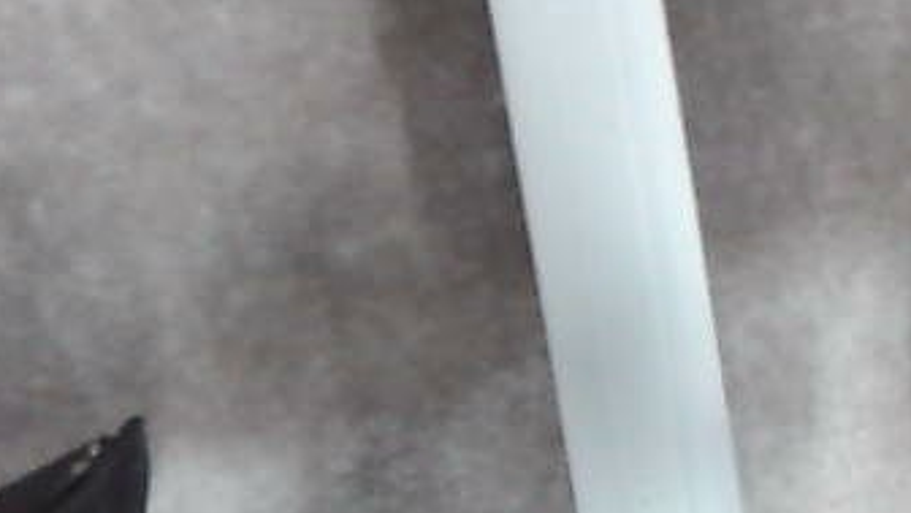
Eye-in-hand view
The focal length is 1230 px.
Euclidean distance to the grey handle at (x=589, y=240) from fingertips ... 1.0 in
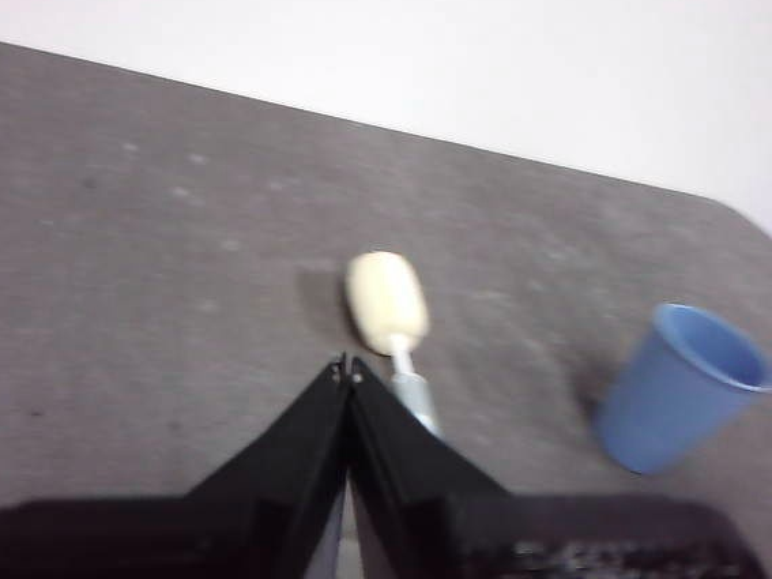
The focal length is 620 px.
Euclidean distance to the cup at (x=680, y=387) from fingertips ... 13.9 in
